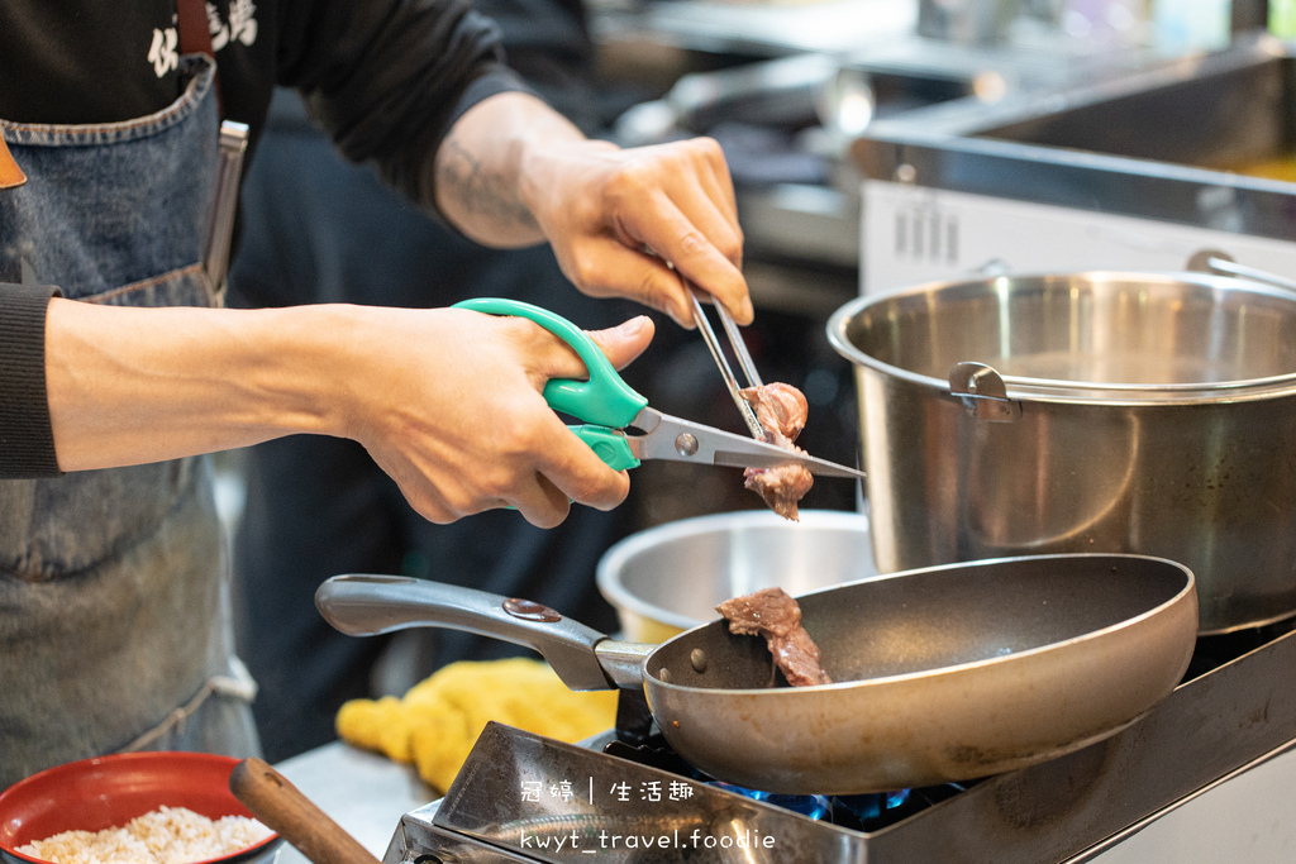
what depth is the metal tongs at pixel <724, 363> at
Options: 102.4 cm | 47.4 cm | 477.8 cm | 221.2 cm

102.4 cm

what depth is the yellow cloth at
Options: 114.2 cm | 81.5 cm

114.2 cm

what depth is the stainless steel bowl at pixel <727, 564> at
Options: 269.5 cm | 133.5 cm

133.5 cm

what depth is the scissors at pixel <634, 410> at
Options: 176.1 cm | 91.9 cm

91.9 cm

